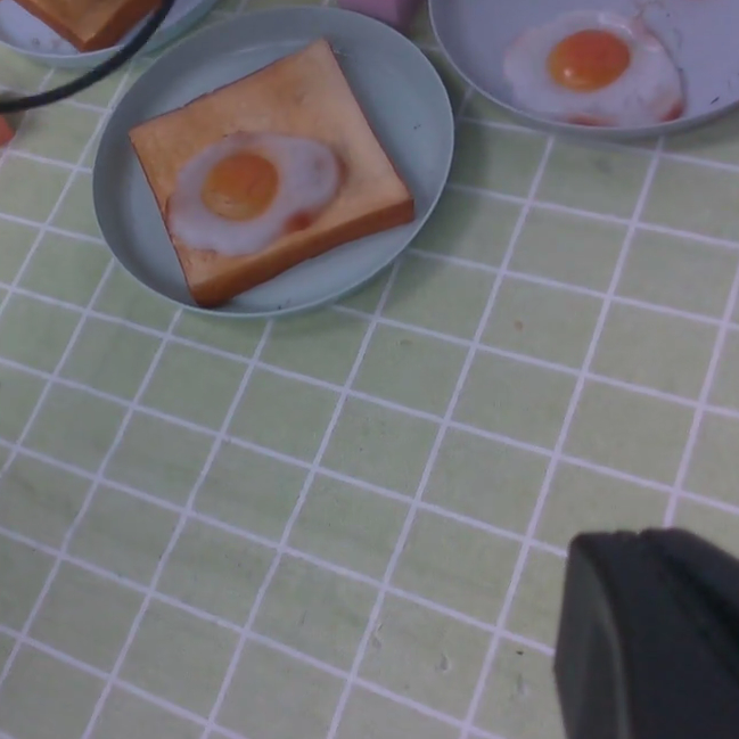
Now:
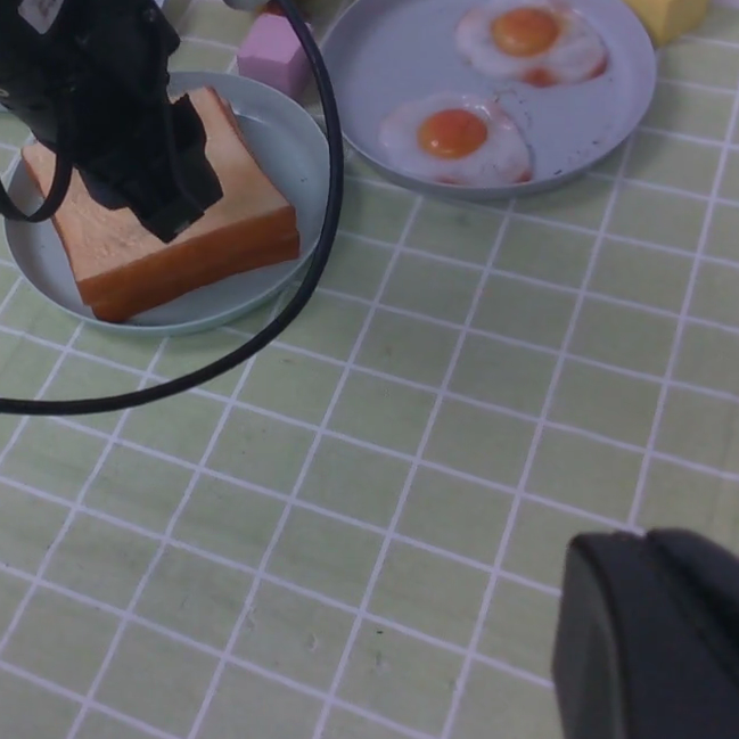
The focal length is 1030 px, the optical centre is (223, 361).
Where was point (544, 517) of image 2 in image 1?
[706, 520]
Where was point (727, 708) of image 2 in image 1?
on the gripper
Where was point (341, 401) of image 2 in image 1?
[467, 387]
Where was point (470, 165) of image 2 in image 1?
[611, 98]
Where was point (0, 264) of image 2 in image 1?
[92, 243]
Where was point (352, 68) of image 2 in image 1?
out of view
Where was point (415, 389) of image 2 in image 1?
[551, 371]
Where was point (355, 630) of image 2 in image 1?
[493, 650]
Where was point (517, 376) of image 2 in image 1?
[671, 352]
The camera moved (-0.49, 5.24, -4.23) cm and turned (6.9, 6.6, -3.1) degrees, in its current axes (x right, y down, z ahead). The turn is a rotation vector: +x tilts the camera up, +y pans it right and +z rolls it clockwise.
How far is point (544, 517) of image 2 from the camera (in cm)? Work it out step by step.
In image 1: (706, 520)
Lens distortion: small
Corrected for the turn = (706, 520) rotated by (-6.9, -6.6, 3.1) degrees = (567, 662)
Parallax in y = 662 - 517 = 145 px
Pixels from centre = 662 - 361 = 301 px
Depth = (focal length * move down - pixels from centre * move ahead) / parallax = (1030 * 5.24 - 301 * (-4.23)) / 145 = (5397.2 - (-1273.23)) / 145 = 6670.43 / 145 = 46.0 cm
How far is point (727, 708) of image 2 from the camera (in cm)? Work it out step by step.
In image 1: it moves with the camera, so can't triangulate
Depth: about 8.3 cm
